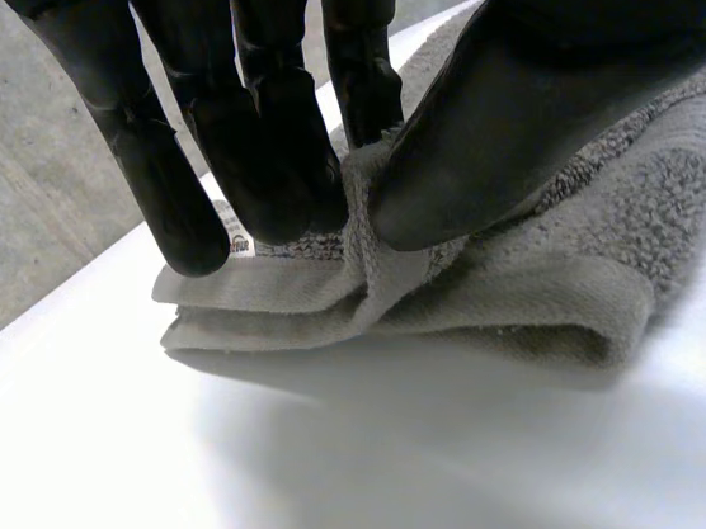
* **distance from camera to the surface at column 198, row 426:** 21 cm
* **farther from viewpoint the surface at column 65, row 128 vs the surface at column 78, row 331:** the surface at column 65, row 128
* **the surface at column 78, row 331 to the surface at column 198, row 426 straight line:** 25 cm
